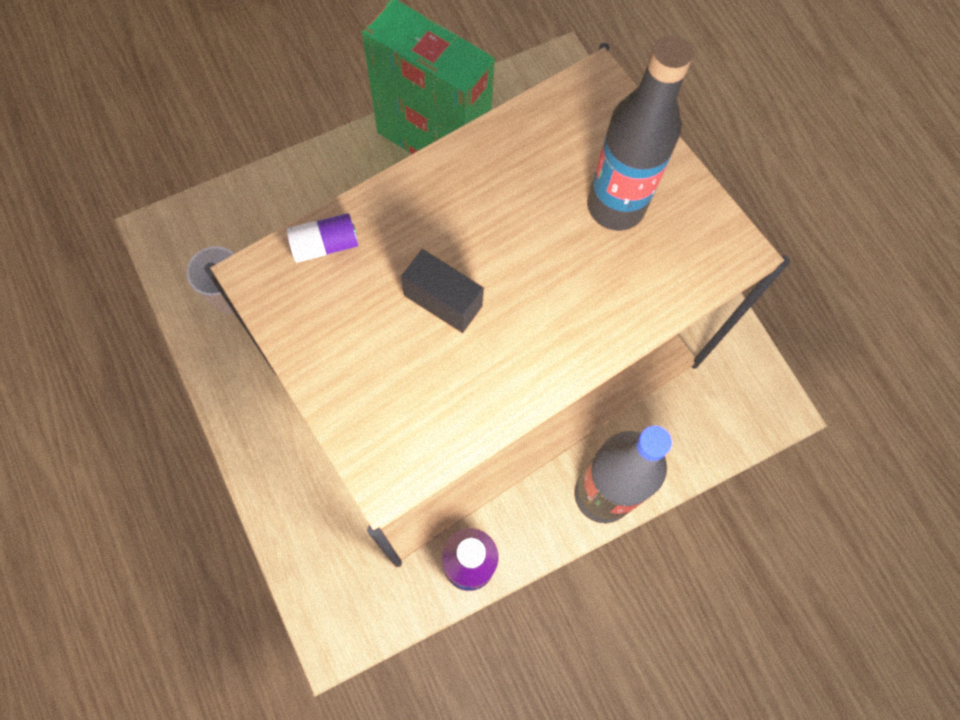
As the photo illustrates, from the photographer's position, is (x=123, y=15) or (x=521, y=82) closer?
(x=521, y=82)

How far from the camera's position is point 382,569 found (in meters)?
1.054

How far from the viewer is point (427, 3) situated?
6.864 ft

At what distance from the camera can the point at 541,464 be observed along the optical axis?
1.083 metres

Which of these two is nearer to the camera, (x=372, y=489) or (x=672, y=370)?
(x=372, y=489)

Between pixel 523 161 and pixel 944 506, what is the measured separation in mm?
1351

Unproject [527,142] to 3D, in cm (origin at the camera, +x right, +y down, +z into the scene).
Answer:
(4.8, -22.2, 86.8)

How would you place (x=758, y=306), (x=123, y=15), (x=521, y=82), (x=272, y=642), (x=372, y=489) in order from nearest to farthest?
(x=372, y=489), (x=521, y=82), (x=272, y=642), (x=758, y=306), (x=123, y=15)

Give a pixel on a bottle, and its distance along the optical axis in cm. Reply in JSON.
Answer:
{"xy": [623, 474], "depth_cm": 87.6}

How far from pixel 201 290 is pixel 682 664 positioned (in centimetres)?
113.2

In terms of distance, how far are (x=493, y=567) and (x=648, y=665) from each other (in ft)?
2.690

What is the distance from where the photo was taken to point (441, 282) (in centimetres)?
76.5

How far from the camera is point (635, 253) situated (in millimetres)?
832

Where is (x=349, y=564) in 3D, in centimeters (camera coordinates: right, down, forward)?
(-16.2, 25.3, 105.5)

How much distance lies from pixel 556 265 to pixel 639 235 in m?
0.089

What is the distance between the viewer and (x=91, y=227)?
187.8 cm

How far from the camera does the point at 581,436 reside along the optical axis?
1.096m

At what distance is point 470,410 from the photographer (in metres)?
0.778
